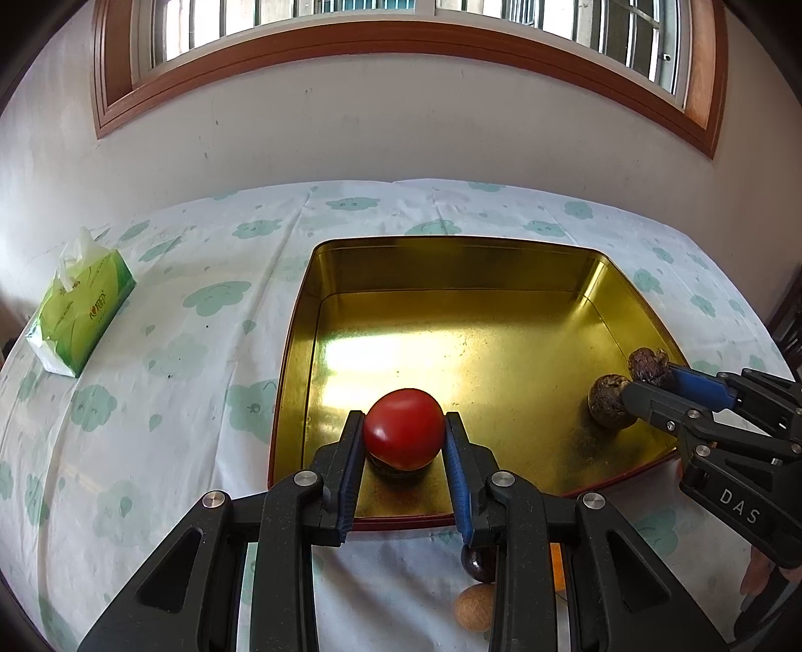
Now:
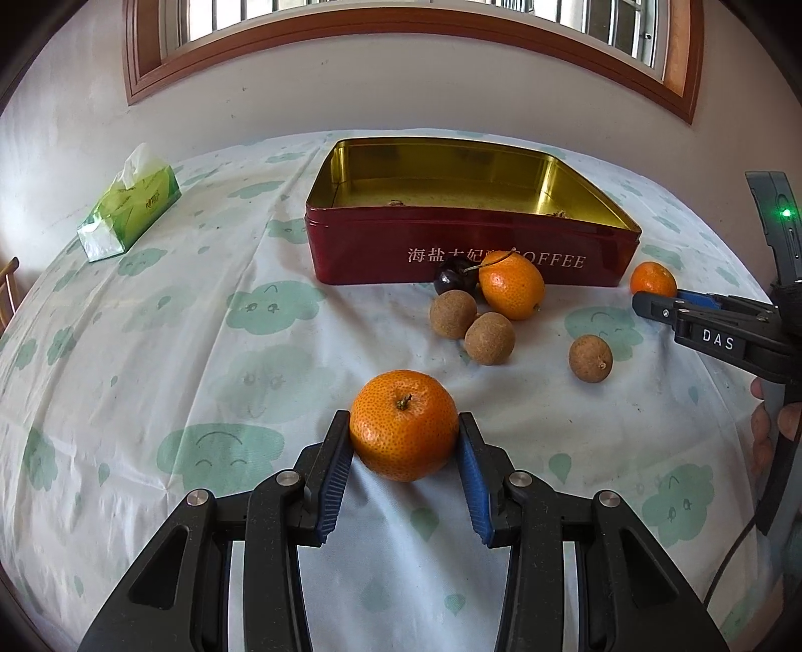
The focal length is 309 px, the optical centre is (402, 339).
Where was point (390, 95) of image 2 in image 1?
[387, 131]
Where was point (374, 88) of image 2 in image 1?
[367, 122]
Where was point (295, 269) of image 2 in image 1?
hidden
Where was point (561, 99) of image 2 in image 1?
[581, 136]
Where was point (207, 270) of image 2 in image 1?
[165, 468]
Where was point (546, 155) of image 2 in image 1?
[591, 251]
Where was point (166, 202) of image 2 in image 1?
[117, 299]
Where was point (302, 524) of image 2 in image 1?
on the gripper
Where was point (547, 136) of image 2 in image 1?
[565, 181]
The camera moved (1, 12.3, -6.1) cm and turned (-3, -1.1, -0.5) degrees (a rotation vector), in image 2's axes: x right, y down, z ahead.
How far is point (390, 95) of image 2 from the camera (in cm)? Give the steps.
Match in image 1: (387, 131)
Lens distortion: too large to triangulate
Depth ≈ 50.4 cm
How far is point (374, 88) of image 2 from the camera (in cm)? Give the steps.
Match in image 1: (367, 122)
Lens distortion: too large to triangulate
Depth ≈ 49.0 cm
